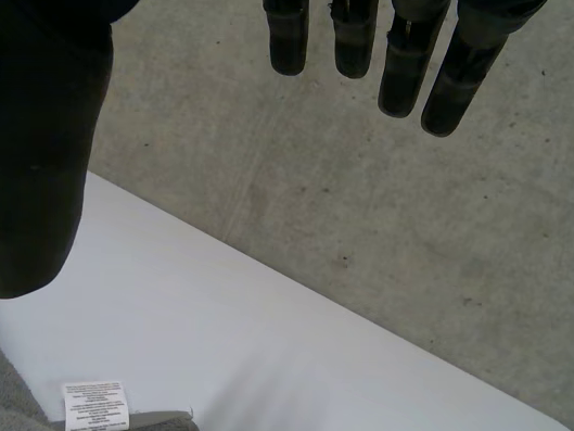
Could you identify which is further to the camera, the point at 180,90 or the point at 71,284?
the point at 180,90

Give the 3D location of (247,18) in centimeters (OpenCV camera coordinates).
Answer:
(-6.5, -32.3, 70.9)

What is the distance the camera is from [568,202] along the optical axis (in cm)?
62.0

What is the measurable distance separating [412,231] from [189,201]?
1.307 ft

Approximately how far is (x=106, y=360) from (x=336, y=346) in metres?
0.32

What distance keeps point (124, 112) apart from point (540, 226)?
2.393 feet

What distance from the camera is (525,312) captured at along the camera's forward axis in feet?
2.15

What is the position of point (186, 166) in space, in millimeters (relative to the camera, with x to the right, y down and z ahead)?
(-185, -89, 782)

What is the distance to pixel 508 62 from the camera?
0.62 m

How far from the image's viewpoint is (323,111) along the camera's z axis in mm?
697

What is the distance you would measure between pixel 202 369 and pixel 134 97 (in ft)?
1.81

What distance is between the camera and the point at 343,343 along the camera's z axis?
619 millimetres

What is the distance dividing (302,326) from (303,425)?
0.20 metres

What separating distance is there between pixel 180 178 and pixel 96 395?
1.697 feet

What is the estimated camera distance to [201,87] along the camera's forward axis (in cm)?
75.0

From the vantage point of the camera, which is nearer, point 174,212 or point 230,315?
point 230,315

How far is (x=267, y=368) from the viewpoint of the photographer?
19.29 inches

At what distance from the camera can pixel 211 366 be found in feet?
1.49

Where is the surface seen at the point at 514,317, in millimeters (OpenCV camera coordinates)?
(350, 157, 663)

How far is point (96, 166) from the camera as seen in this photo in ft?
2.74
